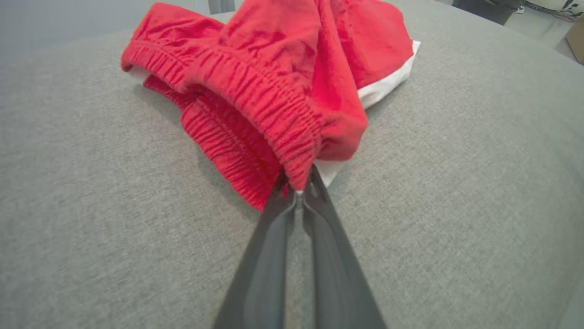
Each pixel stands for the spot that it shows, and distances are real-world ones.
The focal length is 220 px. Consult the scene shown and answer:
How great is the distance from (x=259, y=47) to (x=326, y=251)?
8.9cm

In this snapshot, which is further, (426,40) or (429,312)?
(426,40)

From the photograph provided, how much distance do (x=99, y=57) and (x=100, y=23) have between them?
400 mm

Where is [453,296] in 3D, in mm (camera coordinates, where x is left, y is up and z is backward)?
(-82, -70, -108)

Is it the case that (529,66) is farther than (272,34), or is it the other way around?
(529,66)

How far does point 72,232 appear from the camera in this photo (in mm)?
105

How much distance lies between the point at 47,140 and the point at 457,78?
13.79 inches

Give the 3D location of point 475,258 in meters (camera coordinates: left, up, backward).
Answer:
(-0.103, -0.057, -0.121)

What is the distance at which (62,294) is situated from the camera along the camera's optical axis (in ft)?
0.297

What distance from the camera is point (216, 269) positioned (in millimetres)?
104

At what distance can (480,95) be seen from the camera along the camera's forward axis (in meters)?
0.213

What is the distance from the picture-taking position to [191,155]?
138 mm

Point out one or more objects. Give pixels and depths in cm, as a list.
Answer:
- garment (273, 86): 8.7 cm

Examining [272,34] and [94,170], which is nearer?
[272,34]

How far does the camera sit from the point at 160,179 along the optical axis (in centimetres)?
12.7

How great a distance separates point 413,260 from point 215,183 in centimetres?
11.6

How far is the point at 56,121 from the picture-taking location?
5.88 inches

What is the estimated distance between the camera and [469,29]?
34.1 centimetres
